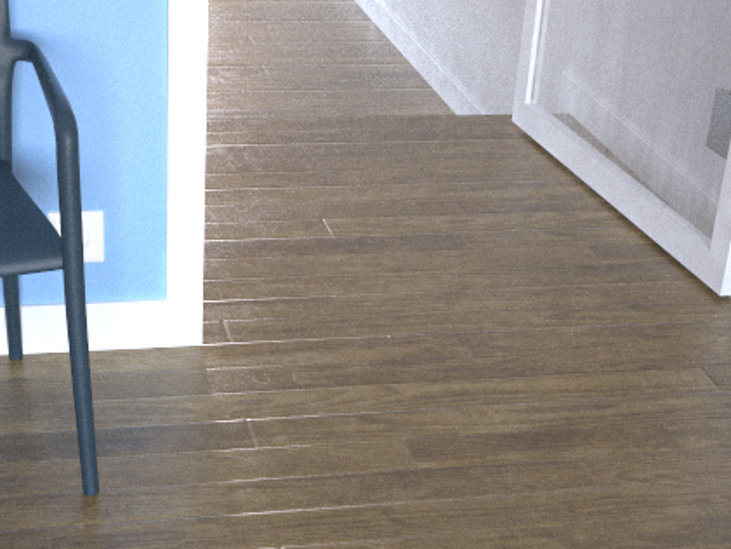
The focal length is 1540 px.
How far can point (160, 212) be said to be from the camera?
227 cm

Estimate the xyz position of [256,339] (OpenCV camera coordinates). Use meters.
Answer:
(-0.17, 0.10, 2.39)

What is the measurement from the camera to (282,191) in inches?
117

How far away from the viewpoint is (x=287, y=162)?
313cm

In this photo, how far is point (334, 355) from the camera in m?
2.36

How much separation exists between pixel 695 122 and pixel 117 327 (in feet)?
3.54

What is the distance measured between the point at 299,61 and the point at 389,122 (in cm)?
144

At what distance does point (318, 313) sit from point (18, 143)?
1.90ft

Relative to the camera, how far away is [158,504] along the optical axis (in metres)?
1.94

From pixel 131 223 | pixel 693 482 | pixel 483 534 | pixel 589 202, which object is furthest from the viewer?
pixel 589 202

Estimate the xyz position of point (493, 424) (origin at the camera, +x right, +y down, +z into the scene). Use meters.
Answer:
(0.18, 0.22, 2.19)

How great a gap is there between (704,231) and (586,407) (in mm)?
578

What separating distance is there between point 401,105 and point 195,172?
2258 millimetres

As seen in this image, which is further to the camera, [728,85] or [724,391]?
[728,85]

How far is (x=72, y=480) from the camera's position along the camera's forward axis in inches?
78.0

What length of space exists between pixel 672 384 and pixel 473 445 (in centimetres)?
39

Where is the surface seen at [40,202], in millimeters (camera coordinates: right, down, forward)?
(-469, -103, 2220)

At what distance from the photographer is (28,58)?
2.03 meters

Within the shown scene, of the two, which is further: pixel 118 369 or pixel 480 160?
pixel 480 160

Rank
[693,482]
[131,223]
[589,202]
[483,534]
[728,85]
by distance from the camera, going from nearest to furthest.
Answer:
1. [483,534]
2. [693,482]
3. [131,223]
4. [728,85]
5. [589,202]

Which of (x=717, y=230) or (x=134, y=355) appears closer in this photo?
(x=134, y=355)

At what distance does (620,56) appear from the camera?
2.96 meters

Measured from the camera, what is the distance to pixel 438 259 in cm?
273
